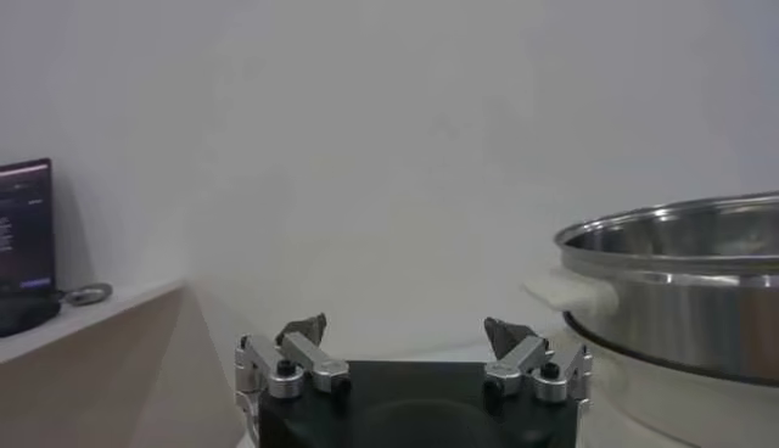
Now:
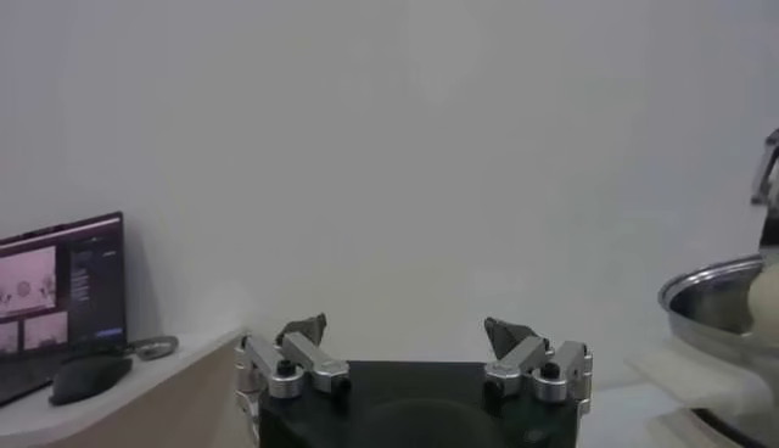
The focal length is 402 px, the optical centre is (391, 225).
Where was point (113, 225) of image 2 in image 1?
[40, 172]
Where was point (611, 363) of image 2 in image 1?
[529, 314]
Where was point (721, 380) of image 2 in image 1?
[583, 290]
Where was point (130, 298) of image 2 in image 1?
[60, 250]
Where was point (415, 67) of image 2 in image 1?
[360, 27]
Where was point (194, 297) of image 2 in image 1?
[130, 249]
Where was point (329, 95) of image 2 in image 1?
[274, 49]
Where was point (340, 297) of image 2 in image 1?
[280, 251]
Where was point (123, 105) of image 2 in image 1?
[49, 44]
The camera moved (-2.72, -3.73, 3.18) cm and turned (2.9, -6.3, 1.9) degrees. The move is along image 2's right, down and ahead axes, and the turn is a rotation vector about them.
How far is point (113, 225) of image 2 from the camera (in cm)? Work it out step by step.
In image 1: (40, 172)
Lens distortion: small
Without the rotation = (40, 172) rotated by (-2.9, 6.3, -1.9) degrees = (112, 206)
Parallax in y = 206 − 225 = -19 px
Pixels from centre = 206 − 225 = -19 px
Depth = (focal length × move down − pixels from centre × move ahead) ÷ parallax = (402 × (-3.73) − (-19) × 3.18) ÷ (-19) = (-1499.46 − (-60.42)) ÷ (-19) = -1439.04 ÷ (-19) = 75.7 cm
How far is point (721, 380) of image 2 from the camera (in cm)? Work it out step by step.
In image 1: (583, 290)
Lens distortion: small
Without the rotation = (583, 290) rotated by (-2.9, 6.3, -1.9) degrees = (645, 308)
Parallax in x = 645 − 721 = -76 px
Pixels from centre = 645 − 391 = 254 px
Depth = (focal length × move right − pixels from centre × move ahead) ÷ parallax = (402 × (-2.72) − 254 × 3.18) ÷ (-76) = (-1093.44 − 807.72) ÷ (-76) = -1901.16 ÷ (-76) = 25.0 cm
